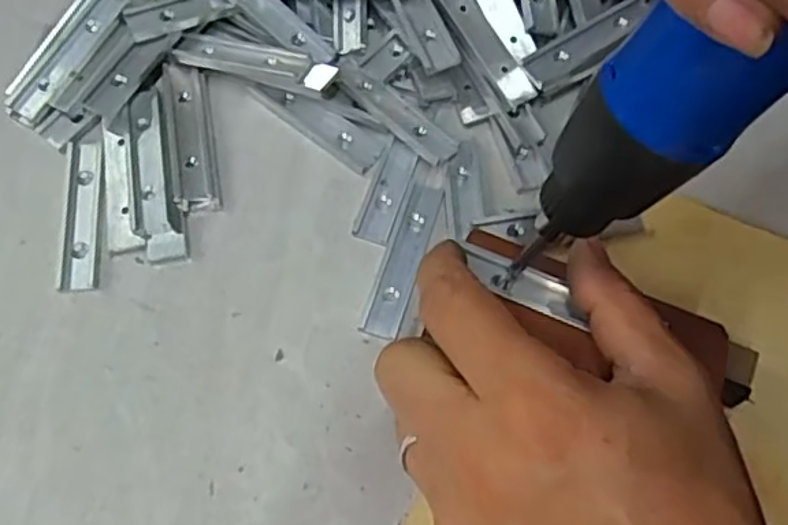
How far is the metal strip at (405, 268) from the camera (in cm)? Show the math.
Opposite edges: (435, 176), (375, 339)
True size ≈ 8.3 cm
Apparent size = √((435 - 375)² + (339 - 176)²) = 174 px
Focal length ≈ 770 px
Distance = focal length · true size / apparent size = 770 · 8.3 / 174 = 36.7 cm
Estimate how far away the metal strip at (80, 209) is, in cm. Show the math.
Opposite edges: (90, 130), (78, 292)
True size ≈ 8.0 cm
Apparent size = √((90 - 78)² + (292 - 130)²) = 162 px
Distance = focal length · true size / apparent size = 770 · 8.0 / 162 = 38.0 cm
